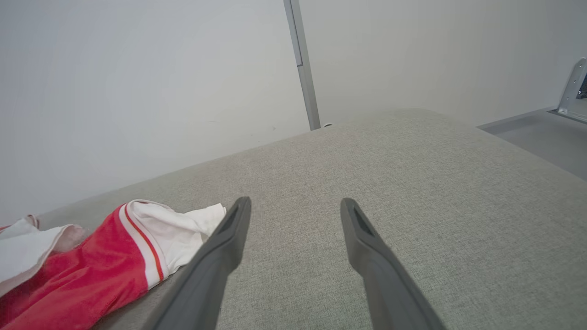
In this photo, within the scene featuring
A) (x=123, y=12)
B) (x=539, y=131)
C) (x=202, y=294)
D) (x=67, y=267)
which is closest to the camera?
(x=202, y=294)

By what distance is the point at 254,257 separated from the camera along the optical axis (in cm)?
20.7

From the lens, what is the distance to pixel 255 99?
582mm

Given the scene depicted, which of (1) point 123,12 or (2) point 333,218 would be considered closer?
(2) point 333,218

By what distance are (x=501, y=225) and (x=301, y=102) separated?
0.516 meters

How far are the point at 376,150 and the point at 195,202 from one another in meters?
0.255

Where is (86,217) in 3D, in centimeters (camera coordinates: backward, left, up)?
(-34.6, 32.9, -5.4)

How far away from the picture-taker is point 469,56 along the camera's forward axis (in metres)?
0.651

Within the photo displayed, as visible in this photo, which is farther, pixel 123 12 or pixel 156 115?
pixel 156 115

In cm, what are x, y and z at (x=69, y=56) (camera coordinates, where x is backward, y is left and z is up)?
(-46.7, 49.3, 27.8)

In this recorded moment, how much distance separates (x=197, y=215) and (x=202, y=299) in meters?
0.201

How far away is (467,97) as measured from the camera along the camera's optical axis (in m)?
0.725

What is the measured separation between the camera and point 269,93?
58.0cm

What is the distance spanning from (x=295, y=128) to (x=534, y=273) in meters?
0.565

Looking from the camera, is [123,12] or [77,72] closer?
[123,12]

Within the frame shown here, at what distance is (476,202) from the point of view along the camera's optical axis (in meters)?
0.207

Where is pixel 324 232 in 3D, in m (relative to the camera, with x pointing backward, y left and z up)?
(-0.213, -0.029, -0.047)

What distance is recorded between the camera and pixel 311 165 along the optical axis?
311 millimetres

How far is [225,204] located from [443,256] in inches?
9.04

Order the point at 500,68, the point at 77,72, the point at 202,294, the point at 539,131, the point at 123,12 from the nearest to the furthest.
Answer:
the point at 202,294 → the point at 123,12 → the point at 77,72 → the point at 500,68 → the point at 539,131

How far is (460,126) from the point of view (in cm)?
34.5

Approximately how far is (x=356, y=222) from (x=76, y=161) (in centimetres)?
79.6

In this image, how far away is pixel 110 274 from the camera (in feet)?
0.641
